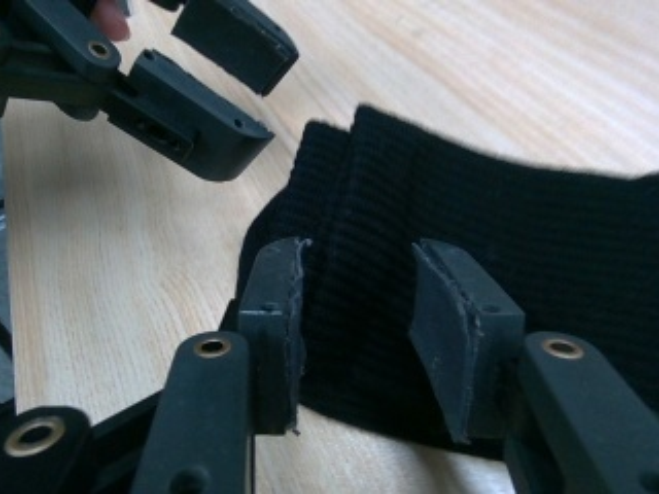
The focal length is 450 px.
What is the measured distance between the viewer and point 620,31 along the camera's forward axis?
0.192m

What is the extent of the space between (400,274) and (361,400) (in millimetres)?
28

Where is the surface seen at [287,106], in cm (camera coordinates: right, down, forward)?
(-1.8, -6.1, 19.3)

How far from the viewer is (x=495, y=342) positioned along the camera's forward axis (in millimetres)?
69

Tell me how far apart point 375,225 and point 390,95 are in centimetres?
10.6

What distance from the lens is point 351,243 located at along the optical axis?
97mm

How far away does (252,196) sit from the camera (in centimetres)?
16.4

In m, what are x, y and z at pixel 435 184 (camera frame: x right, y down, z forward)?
(0.027, -0.016, 0.115)

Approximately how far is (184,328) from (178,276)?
0.020 meters

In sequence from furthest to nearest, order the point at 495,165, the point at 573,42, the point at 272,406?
1. the point at 573,42
2. the point at 495,165
3. the point at 272,406

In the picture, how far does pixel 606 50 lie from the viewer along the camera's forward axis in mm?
186

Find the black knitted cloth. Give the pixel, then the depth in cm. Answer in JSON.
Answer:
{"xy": [522, 256], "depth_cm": 10.3}

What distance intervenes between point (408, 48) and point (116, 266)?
0.156 metres

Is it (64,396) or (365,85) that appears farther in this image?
(365,85)

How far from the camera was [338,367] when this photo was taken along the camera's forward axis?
9.4 centimetres

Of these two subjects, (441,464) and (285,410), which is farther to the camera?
(441,464)

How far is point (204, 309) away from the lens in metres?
0.139

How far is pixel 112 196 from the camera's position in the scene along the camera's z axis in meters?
0.174
